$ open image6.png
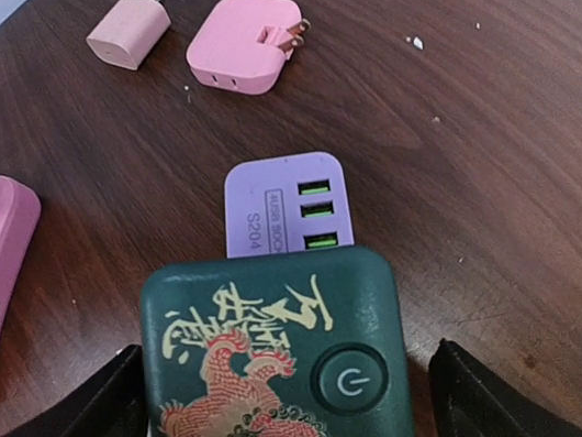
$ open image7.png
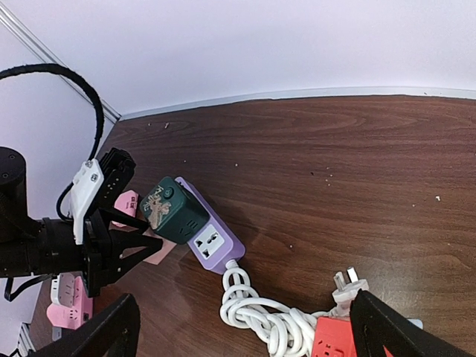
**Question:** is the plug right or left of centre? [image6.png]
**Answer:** left

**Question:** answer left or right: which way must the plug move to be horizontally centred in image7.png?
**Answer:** left

